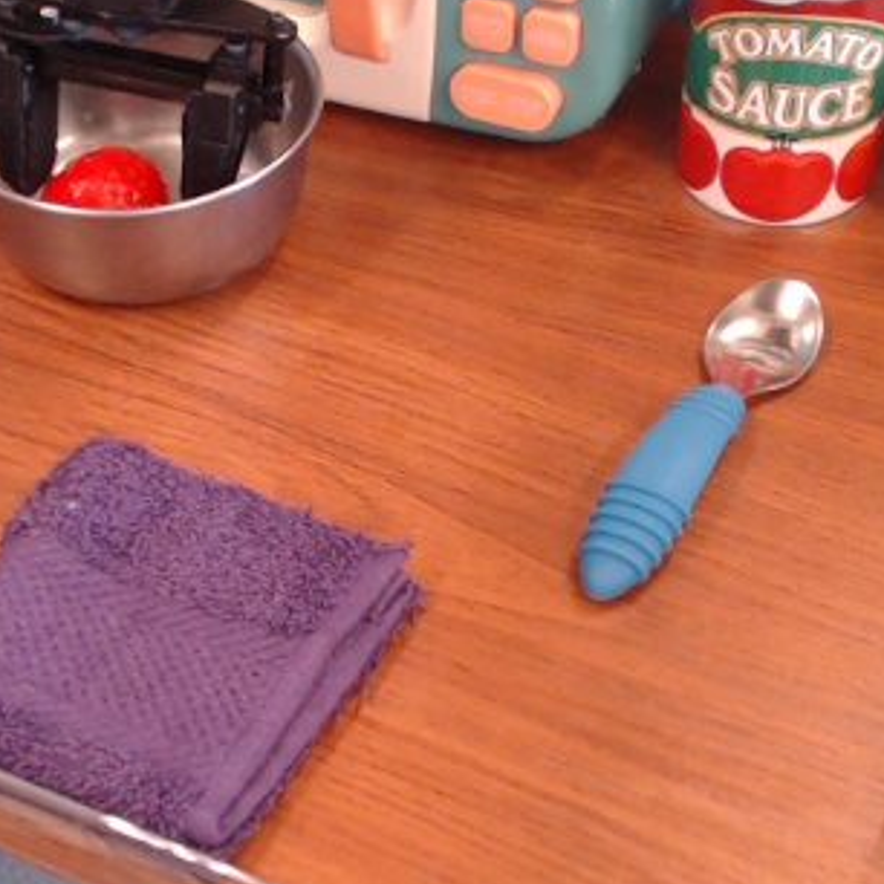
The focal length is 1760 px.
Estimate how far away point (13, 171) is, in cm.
53.7
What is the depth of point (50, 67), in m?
0.52
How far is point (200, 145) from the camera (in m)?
0.52
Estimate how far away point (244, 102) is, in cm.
51.6
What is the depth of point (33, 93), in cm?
52.8
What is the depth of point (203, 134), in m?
0.51
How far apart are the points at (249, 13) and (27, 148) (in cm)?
8.2
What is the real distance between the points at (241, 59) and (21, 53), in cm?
6.4
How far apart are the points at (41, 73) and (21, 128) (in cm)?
1.7
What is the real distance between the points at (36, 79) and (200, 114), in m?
0.06
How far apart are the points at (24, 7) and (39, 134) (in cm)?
4.0
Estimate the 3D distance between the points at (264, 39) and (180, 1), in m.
0.03
